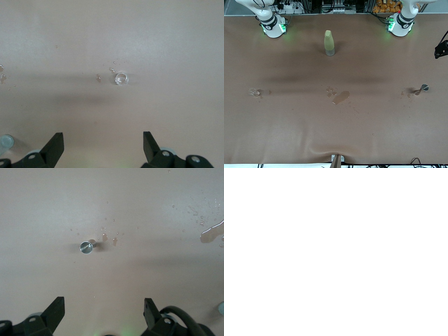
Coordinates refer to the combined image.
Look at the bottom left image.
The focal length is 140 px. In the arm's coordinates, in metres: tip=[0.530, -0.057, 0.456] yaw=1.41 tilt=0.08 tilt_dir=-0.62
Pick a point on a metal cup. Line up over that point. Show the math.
Metal cup: pixel (86, 247)
Spot straight below the gripper: (114, 251)
Gap right in the picture ≈ -0.104 m
Gap up in the picture ≈ 0.030 m
Picture right, in the arm's axes = (cos(yaw), sin(yaw)) = (cos(1.41), sin(1.41)) = (0.160, 0.987)
Picture up, in the arm's axes = (-sin(yaw), cos(yaw)) = (-0.987, 0.160)
Move = gap right * picture right + gap up * picture up = -0.104 * (0.160, 0.987) + 0.030 * (-0.987, 0.160) = (-0.046, -0.098) m
New position = tip + move = (0.530, -0.057) + (-0.046, -0.098) = (0.484, -0.155) m
Length of the move = sqrt((-0.046)^2 + (-0.098)^2) = 0.108 m
Lined up to begin with (within 0.02 m)? 0.108 >= 0.02, so no
